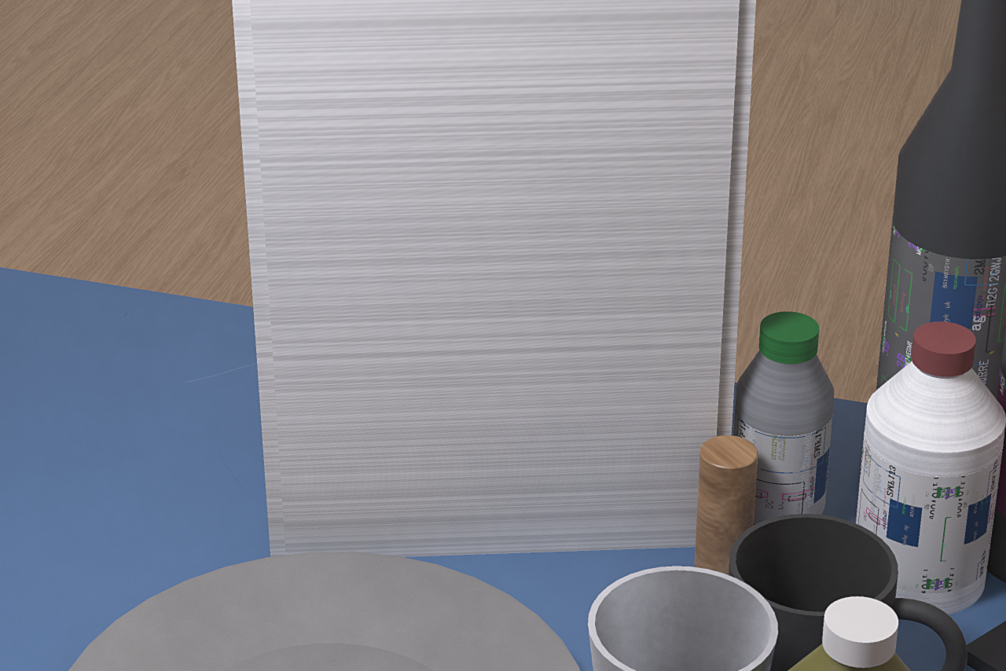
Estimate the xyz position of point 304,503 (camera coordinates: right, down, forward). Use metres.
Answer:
(-0.103, 0.087, 1.229)

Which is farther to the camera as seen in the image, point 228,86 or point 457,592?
point 228,86

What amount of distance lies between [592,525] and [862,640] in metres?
0.304

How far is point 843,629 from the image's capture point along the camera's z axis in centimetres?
96.5

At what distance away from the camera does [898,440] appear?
116.0 centimetres

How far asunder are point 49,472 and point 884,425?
465 millimetres

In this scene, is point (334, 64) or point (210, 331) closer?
point (334, 64)

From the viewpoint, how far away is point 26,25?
129.28 inches

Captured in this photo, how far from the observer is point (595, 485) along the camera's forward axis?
123.3 cm

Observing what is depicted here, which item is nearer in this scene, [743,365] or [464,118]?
[464,118]

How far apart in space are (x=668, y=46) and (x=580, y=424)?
0.213 meters

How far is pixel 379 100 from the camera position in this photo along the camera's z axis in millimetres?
1110

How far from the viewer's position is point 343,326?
46.21 inches

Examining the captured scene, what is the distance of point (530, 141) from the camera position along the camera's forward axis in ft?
3.691

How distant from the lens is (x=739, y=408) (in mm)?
1226

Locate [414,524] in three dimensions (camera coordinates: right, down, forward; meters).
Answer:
(-0.046, 0.099, 1.240)

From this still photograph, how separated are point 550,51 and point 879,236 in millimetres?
1724
